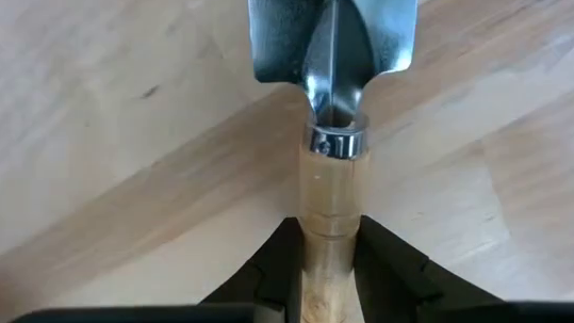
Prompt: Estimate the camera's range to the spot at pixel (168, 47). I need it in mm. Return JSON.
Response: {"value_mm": 89}

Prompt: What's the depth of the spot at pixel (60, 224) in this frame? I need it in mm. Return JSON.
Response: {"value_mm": 109}

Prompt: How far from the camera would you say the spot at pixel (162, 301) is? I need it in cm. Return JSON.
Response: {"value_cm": 12.6}

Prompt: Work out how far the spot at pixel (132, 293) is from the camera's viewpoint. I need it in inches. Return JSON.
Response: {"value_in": 4.9}

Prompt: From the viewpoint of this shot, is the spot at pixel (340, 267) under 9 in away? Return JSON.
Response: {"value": true}

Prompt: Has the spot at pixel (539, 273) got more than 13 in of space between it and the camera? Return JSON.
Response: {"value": false}

